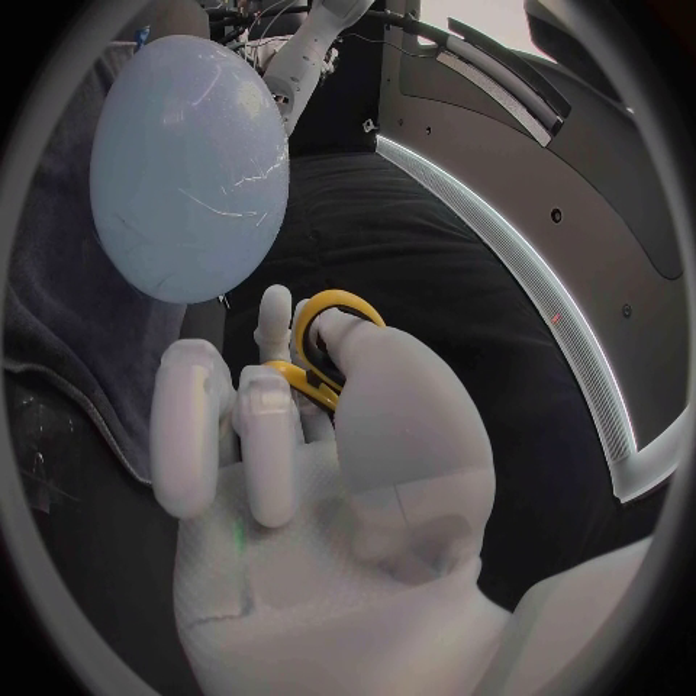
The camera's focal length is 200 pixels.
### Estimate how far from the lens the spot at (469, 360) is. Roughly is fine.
About 0.76 m.

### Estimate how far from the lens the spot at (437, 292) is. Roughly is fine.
About 0.93 m.

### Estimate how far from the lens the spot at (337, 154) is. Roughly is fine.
About 1.95 m.

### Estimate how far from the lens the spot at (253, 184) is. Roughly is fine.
About 0.10 m.

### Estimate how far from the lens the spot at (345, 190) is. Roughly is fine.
About 1.38 m.

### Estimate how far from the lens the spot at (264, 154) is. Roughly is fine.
About 0.10 m.

